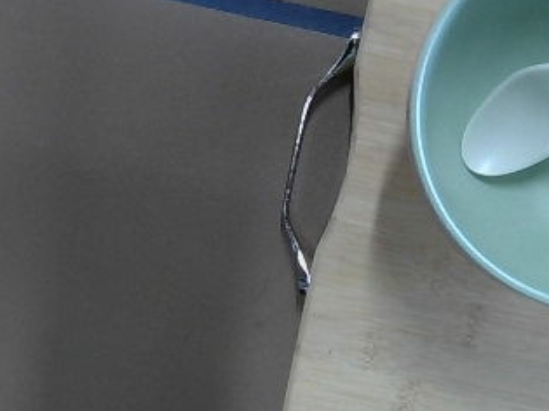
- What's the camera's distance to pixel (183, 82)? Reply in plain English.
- The scene depth at pixel (183, 82) is 36.1 cm.
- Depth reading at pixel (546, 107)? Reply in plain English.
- The image puts pixel (546, 107) at a depth of 30.6 cm.
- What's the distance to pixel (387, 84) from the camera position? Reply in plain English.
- The depth of pixel (387, 84) is 34.5 cm.
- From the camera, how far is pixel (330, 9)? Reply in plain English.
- From where the picture was taken, pixel (330, 9) is about 35.7 cm away.
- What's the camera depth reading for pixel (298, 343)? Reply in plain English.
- In this image, the depth of pixel (298, 343) is roughly 34.7 cm.
